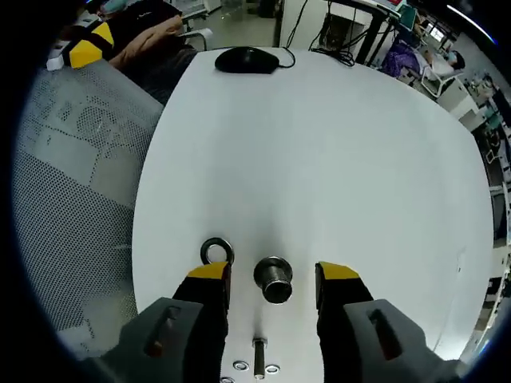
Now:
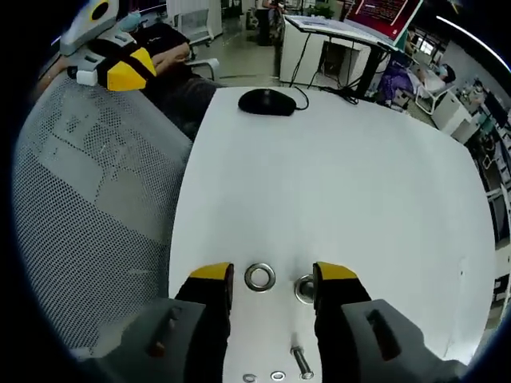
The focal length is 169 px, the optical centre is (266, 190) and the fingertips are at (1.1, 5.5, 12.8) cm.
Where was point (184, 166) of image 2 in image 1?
[153, 131]
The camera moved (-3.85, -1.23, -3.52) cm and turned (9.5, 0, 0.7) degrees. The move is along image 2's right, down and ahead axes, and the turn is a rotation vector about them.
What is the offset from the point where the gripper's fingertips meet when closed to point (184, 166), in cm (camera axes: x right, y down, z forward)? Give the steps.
Match in image 1: (153, 131)
Lens distortion: too large to triangulate
Depth ≈ 26.6 cm
Right of the camera ≈ -14.2 cm
Down from the camera ≈ -4.2 cm
From the fingertips = (right, down, depth) − fingertips = (-14.2, -4.2, 26.6) − (1.1, 5.5, 12.8) = (-15.3, -9.7, 13.8) cm
Between the fingers? no
